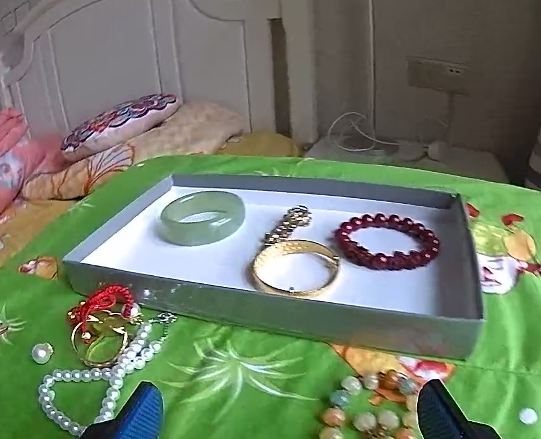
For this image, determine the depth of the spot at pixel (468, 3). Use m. 0.804
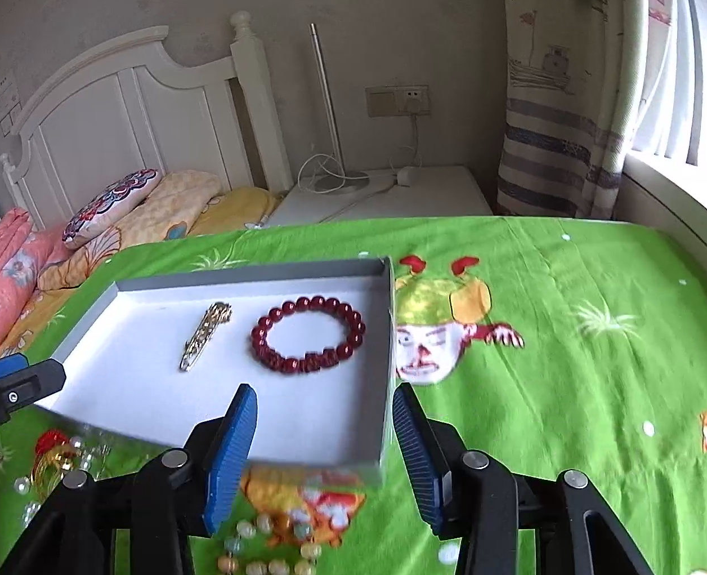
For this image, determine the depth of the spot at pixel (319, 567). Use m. 0.123
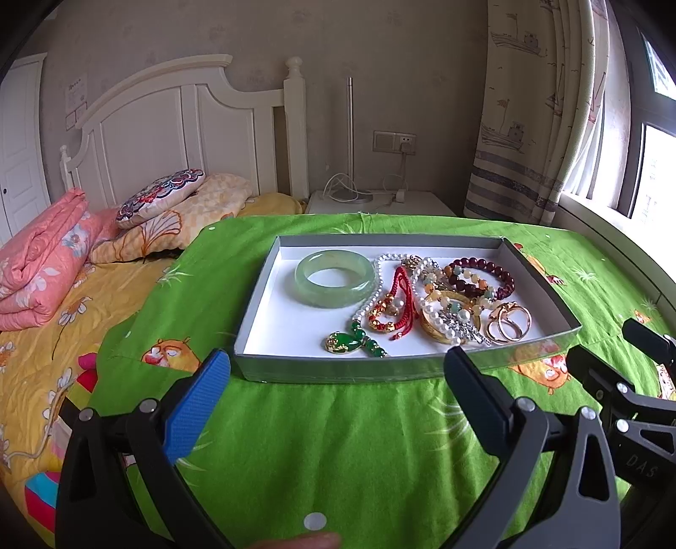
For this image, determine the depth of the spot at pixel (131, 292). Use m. 0.515
